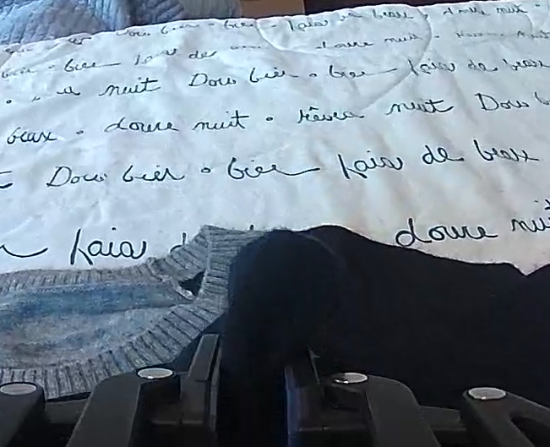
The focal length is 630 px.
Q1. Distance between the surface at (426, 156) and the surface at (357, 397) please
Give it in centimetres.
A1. About 26.8 centimetres.

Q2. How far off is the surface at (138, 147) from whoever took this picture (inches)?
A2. Approximately 14.7 inches.

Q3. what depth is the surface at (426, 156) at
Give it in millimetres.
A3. Approximately 347 millimetres.

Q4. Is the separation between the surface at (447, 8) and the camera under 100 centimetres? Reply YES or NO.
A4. YES

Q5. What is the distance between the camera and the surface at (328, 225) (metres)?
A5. Around 0.281 metres.

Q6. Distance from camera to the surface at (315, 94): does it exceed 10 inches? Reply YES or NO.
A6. YES

